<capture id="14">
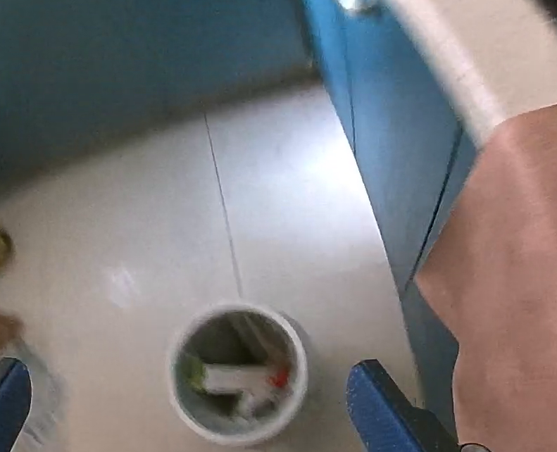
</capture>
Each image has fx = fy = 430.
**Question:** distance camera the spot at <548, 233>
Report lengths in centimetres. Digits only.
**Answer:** 20.9

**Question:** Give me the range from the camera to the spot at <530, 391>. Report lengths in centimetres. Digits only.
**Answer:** 22.1

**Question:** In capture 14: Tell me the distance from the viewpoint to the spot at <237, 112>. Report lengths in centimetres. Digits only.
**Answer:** 123.0

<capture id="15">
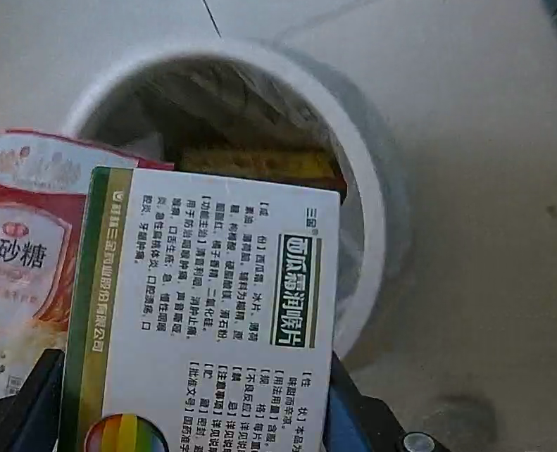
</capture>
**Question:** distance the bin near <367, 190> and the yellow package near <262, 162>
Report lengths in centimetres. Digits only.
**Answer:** 16.7

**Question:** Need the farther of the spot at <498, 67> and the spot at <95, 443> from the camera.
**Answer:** spot at <498, 67>

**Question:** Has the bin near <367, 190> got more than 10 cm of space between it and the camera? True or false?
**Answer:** True.

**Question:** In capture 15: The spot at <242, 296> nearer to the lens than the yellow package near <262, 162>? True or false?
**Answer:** True.

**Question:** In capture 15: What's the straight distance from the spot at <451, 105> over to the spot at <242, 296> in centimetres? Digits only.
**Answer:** 39.8

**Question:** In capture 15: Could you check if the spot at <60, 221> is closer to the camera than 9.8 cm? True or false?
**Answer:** False.

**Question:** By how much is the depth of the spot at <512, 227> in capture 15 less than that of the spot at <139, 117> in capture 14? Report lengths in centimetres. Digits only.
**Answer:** 76.2

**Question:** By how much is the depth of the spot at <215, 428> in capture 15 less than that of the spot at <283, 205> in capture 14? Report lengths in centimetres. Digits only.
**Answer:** 100.3

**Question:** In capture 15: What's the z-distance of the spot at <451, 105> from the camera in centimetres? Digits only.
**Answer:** 41.5

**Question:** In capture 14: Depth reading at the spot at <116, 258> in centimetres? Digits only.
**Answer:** 112.4

